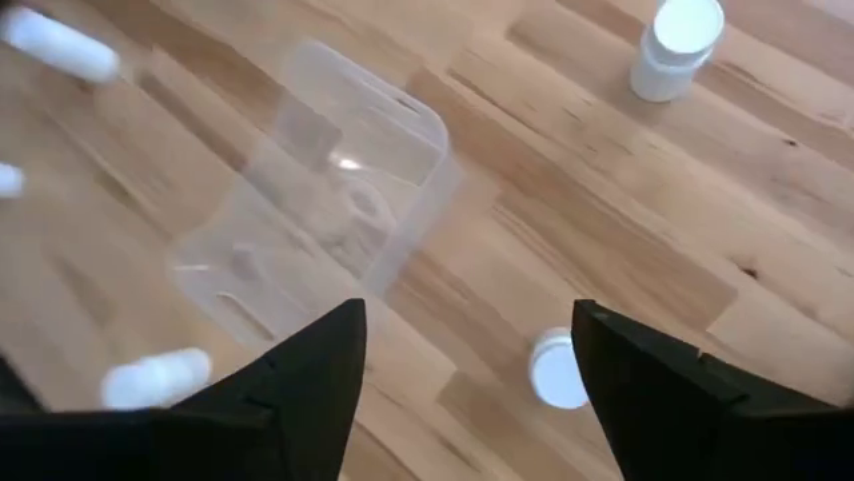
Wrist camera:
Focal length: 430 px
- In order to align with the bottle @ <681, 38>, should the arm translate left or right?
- Relative to the gripper, the bottle @ <681, 38> is on the right.
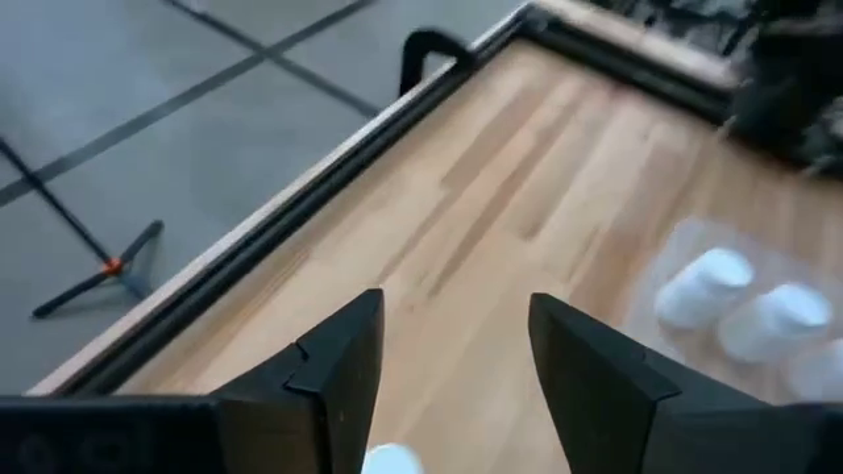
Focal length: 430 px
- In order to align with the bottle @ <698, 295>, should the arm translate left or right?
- Relative to the gripper, the bottle @ <698, 295> is on the right.
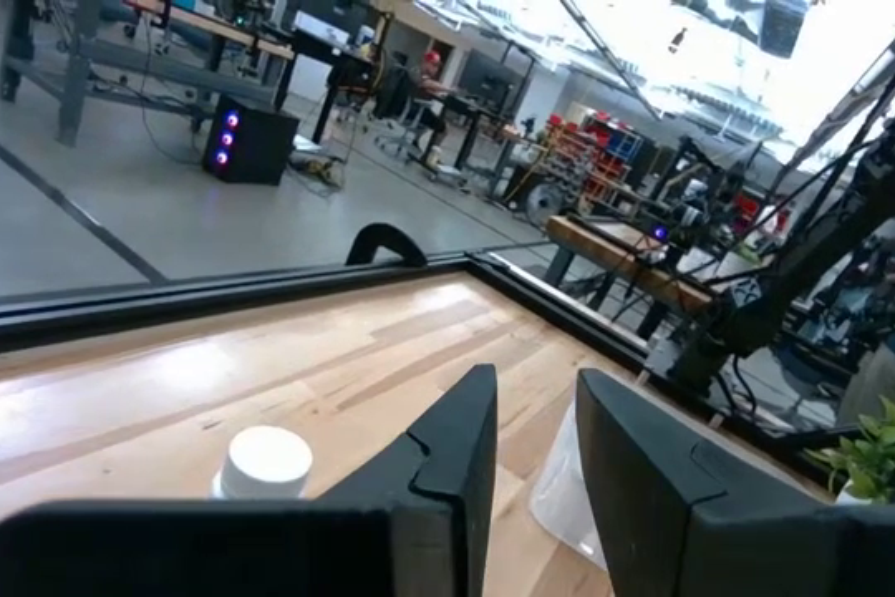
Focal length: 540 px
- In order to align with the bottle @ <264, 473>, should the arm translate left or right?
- Relative to the gripper, the bottle @ <264, 473> is on the left.
